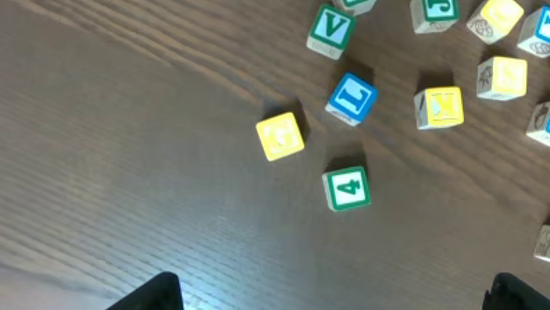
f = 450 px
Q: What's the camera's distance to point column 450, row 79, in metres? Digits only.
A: 0.383
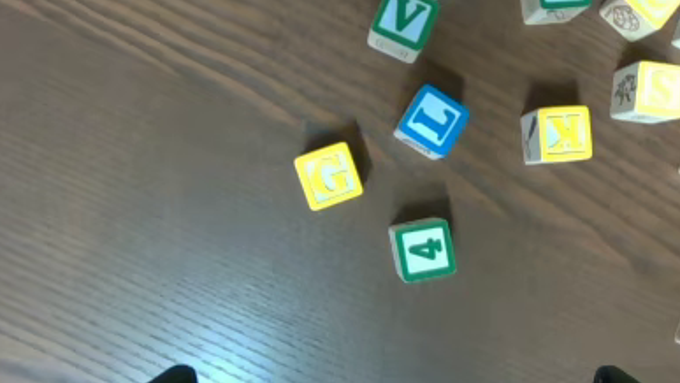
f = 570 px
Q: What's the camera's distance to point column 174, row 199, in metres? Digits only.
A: 0.340
